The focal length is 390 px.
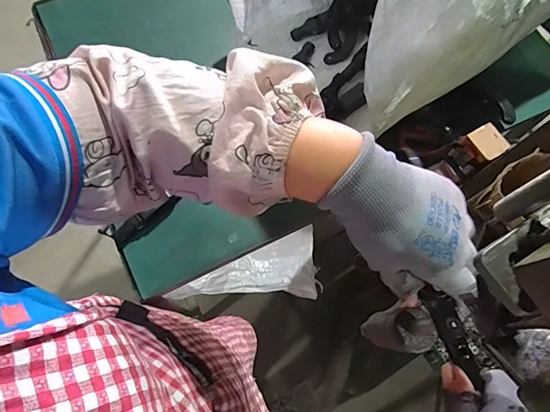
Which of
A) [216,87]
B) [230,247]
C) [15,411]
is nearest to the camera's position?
[15,411]

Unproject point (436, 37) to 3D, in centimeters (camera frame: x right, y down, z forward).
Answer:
(20.6, -21.5, 49.7)

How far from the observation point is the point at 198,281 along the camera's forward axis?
35.74 inches

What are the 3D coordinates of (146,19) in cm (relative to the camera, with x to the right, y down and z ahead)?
(-27.6, -39.9, 83.3)

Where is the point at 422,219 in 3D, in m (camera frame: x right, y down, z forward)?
(0.102, 0.009, 0.268)

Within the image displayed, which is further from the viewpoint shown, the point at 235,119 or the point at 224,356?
the point at 224,356

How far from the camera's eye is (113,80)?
0.26 meters

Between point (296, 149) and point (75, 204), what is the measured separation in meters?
0.15

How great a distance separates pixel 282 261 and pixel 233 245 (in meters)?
0.42

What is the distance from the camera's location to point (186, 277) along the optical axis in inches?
23.00

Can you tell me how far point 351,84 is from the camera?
2.140ft

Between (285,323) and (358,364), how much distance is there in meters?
0.25

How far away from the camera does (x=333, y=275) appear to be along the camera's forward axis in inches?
47.88

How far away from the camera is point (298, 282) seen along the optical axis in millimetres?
1039

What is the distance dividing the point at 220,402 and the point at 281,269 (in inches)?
23.83

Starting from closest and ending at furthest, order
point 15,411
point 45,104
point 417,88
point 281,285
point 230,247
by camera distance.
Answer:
point 15,411, point 45,104, point 417,88, point 230,247, point 281,285

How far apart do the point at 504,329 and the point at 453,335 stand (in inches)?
2.90

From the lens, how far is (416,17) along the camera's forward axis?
18.44 inches

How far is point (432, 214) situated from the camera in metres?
0.27

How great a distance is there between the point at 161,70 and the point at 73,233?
1.15 m

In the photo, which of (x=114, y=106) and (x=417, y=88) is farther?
(x=417, y=88)

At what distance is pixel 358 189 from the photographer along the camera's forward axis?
254 millimetres

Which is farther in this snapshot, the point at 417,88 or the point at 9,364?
the point at 417,88
